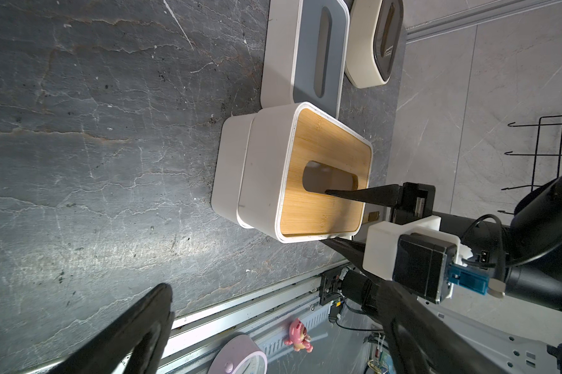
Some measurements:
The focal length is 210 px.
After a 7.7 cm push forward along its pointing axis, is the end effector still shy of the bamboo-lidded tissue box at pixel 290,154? Yes
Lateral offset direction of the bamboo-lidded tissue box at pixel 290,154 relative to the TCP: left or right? right
